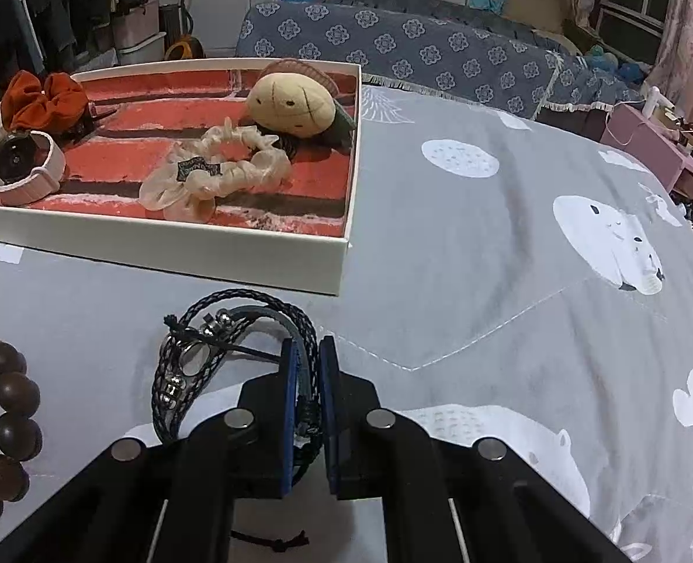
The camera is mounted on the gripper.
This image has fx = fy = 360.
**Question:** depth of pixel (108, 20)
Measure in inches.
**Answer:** I'd say 53.3 in.

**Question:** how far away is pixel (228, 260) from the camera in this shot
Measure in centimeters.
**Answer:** That's 14.7 cm.

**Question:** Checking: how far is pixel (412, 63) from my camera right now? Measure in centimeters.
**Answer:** About 116.8 cm.

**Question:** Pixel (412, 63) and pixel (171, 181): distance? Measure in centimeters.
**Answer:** It comes to 130.2 cm.

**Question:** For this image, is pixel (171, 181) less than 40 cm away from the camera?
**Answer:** Yes.

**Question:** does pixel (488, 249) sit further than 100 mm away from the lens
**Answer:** Yes.

